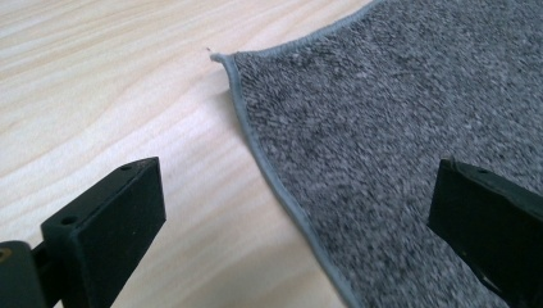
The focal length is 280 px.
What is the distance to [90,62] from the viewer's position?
146 millimetres

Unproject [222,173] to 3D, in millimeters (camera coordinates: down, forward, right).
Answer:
(9, 133, -24)

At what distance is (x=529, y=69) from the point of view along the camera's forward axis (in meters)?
0.18

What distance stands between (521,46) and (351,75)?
12.9 centimetres

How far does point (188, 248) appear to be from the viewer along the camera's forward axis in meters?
0.12

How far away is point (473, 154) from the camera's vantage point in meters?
0.15

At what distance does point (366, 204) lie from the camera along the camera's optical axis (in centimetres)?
13.6

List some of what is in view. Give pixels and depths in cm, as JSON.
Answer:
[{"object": "cloth", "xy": [398, 128], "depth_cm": 15.4}]

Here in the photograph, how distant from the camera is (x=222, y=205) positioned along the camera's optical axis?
0.13 metres

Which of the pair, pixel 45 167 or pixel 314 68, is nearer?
pixel 45 167

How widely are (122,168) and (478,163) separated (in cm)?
17.2

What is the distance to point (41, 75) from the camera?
140mm

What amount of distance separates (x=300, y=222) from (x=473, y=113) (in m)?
0.12

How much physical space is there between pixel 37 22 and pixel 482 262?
223mm

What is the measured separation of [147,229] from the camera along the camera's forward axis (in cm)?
8.0

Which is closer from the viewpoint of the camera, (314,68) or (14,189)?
(14,189)

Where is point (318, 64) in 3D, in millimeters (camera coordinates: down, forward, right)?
(-52, 163, 27)

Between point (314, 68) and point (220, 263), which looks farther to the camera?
point (314, 68)
